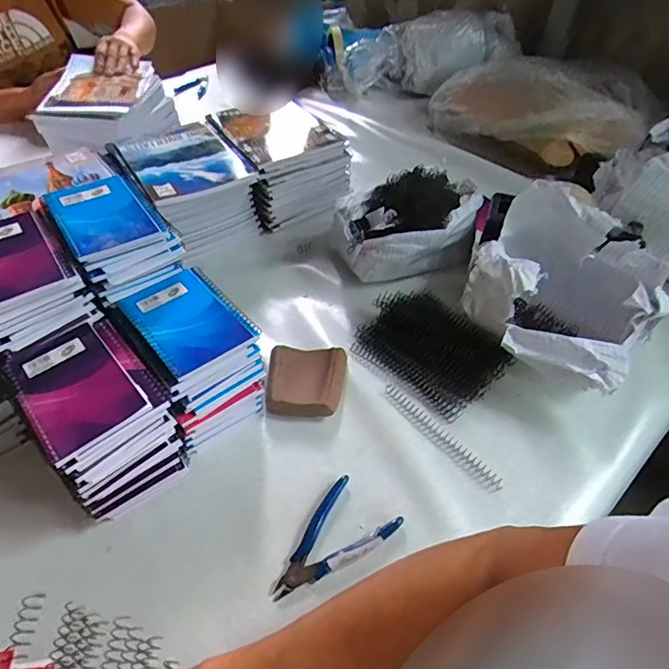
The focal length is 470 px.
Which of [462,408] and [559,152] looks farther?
[559,152]

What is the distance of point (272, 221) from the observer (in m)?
0.73

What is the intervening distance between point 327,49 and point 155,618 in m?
1.22

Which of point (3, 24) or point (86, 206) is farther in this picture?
point (3, 24)

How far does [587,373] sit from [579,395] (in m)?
0.06

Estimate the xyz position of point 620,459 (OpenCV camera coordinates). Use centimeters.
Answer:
(30.4, 13.3, 50.0)

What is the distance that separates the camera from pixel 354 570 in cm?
41.0

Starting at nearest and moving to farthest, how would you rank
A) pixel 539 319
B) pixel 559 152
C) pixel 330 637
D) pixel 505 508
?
pixel 330 637, pixel 505 508, pixel 539 319, pixel 559 152

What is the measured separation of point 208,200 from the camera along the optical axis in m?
0.67

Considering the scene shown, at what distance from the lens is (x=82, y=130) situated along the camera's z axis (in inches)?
31.45

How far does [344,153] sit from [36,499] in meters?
0.61

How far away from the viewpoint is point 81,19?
1.10 metres

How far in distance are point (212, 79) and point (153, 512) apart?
1.11 m

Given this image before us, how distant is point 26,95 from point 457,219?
3.394 ft

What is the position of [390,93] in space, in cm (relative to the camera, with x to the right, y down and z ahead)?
(13.3, -57.5, 111.8)

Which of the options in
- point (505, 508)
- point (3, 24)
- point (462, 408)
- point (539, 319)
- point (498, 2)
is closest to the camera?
point (505, 508)

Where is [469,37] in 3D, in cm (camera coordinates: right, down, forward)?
(31.1, -68.6, 108.5)

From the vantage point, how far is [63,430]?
0.38 metres

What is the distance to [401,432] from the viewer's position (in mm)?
509

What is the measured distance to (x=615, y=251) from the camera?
1.755 ft

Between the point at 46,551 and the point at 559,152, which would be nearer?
the point at 46,551

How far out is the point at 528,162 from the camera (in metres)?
0.91

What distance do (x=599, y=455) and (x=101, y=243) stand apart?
552 millimetres
